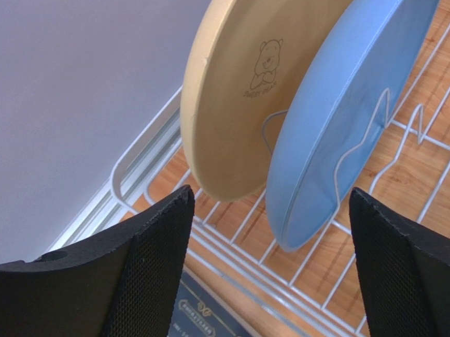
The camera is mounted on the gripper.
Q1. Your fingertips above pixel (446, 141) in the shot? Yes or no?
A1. No

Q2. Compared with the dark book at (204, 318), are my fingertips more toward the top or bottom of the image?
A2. Top

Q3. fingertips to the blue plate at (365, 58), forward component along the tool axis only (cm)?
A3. 3.2

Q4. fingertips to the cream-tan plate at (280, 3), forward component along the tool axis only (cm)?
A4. 13.7

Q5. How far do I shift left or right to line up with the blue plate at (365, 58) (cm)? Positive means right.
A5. 3.7

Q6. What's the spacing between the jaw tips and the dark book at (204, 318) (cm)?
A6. 16.9

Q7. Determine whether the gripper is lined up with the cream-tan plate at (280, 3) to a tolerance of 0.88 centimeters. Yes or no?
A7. No

